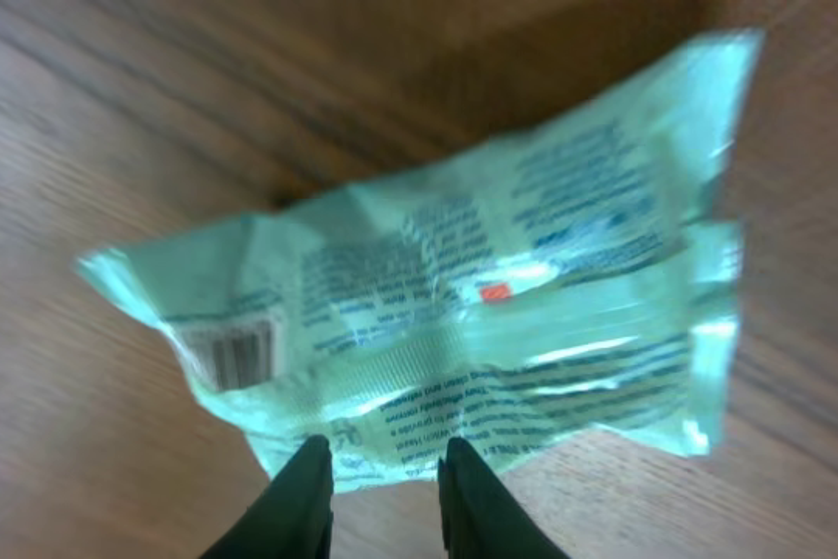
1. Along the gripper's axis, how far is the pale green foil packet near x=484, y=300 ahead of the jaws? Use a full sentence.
The axial distance from the jaws to the pale green foil packet near x=484, y=300 is 27 millimeters.
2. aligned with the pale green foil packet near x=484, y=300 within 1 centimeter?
no
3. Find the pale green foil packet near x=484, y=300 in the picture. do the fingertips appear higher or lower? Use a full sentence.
The fingertips are lower in the picture.
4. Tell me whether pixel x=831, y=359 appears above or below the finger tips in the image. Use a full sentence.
Pixel x=831, y=359 appears above the finger tips in the image.
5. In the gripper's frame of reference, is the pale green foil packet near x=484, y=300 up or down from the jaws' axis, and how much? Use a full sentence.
The up/down offset of the pale green foil packet near x=484, y=300 from the tool axis, in the tool frame, is 21 millimeters up.
